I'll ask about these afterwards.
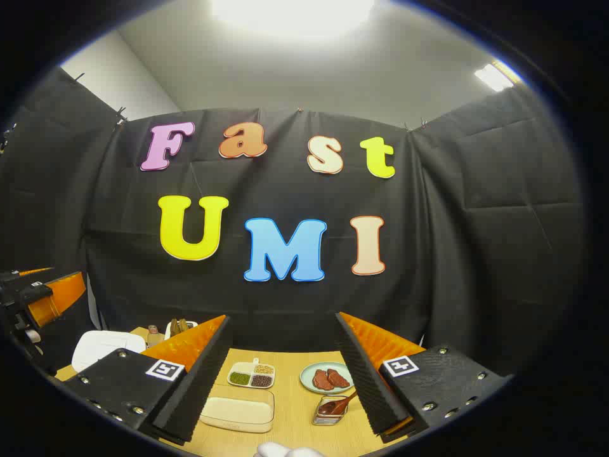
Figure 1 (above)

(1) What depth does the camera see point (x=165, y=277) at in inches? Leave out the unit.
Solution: 28.5
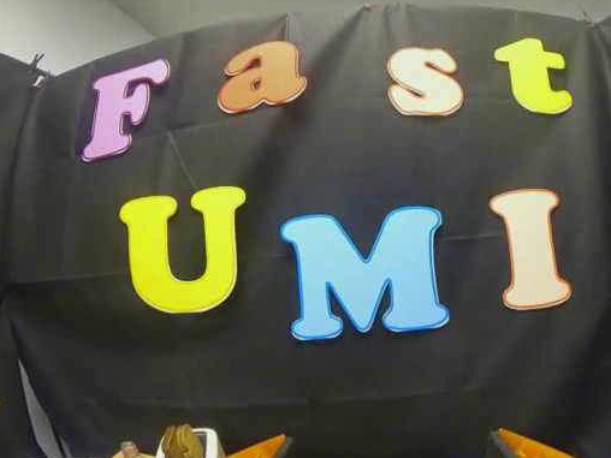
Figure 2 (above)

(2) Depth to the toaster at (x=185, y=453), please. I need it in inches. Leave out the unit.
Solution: 22.2
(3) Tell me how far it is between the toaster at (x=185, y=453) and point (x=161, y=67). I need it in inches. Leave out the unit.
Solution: 42.3
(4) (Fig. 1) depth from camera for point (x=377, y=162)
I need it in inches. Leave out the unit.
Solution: 39.7
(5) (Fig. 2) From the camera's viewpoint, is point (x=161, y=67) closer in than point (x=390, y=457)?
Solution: No
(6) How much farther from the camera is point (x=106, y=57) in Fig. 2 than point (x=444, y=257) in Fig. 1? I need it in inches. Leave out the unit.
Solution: 10.1
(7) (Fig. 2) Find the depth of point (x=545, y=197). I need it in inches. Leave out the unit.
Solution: 30.2
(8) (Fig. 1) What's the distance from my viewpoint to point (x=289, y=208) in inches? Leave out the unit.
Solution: 34.2
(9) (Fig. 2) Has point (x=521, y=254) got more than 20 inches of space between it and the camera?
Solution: Yes
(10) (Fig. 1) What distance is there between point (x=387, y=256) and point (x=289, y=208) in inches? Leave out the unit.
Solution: 21.0
